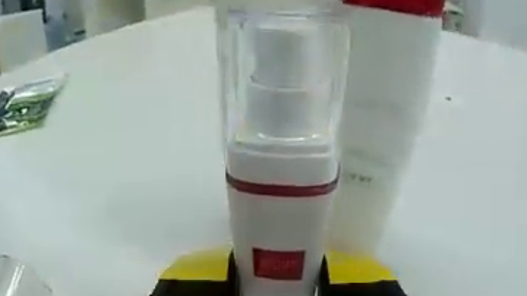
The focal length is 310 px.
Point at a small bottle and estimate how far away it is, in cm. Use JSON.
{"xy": [287, 59], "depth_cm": 6.5}
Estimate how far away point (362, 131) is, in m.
0.106
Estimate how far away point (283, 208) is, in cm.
7.8
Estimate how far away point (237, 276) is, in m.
0.097
